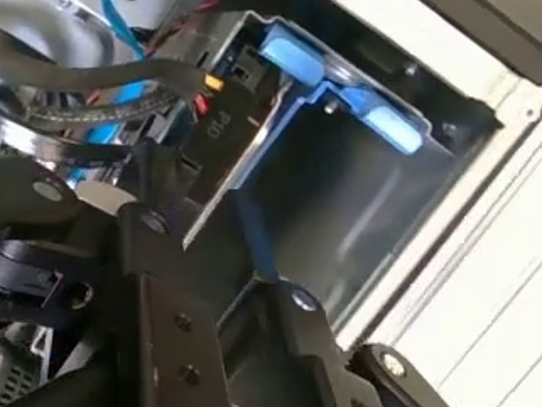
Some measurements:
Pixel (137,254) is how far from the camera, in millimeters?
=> About 106 millimeters.
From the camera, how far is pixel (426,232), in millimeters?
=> About 182 millimeters.
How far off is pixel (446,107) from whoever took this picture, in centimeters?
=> About 18.1 centimeters.
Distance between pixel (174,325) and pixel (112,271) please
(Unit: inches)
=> About 0.7 inches.
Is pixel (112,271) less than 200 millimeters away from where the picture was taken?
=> Yep.
